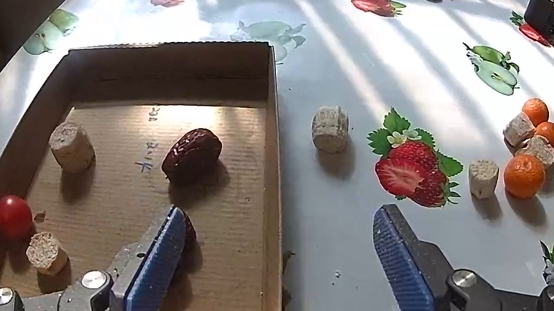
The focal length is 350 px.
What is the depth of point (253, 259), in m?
0.20
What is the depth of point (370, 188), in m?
0.24
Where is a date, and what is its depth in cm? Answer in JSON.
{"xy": [195, 151], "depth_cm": 22.4}
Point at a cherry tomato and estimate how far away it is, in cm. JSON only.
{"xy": [12, 210], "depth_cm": 17.9}
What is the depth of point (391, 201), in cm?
22.9
